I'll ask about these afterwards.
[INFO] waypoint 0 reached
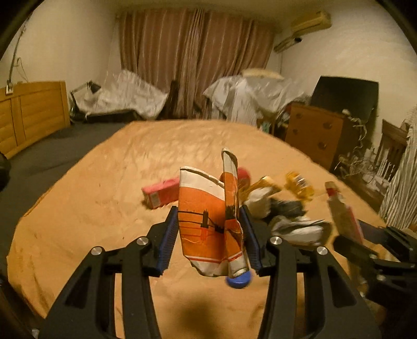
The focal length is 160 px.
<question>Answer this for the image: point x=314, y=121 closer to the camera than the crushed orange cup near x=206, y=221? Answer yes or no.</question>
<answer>no</answer>
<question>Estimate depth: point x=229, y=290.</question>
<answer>The camera is 0.20 meters from point x=229, y=290.</answer>
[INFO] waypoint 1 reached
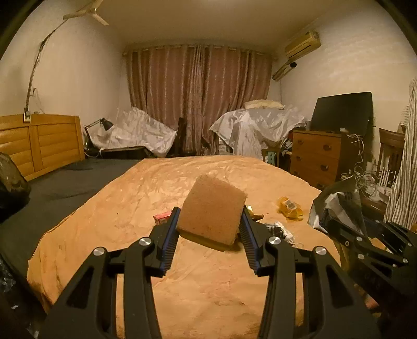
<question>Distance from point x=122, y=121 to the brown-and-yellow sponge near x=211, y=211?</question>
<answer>Roughly 2.49 meters.</answer>
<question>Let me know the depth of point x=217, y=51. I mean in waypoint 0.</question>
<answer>The depth is 2.08 meters.</answer>
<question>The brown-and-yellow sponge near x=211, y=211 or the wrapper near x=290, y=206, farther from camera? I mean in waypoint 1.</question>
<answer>Farther: the wrapper</answer>
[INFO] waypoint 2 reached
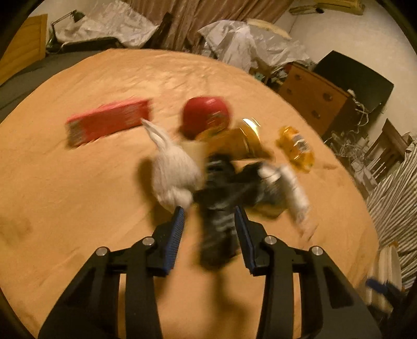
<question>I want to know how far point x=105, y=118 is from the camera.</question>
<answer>Around 0.18 meters.</answer>
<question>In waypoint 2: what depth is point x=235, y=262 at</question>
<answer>Roughly 0.14 meters.</answer>
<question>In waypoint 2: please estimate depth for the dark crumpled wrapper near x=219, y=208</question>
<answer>I'd estimate 0.15 meters.</answer>
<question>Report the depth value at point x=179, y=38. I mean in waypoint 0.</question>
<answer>Looks like 1.87 meters.</answer>
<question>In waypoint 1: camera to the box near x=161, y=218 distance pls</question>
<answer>Close to 0.41 meters.</answer>
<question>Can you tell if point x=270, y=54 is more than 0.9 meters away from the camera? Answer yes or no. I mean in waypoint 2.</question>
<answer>yes</answer>
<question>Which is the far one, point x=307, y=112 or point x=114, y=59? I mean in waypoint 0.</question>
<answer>Point x=114, y=59 is further.</answer>
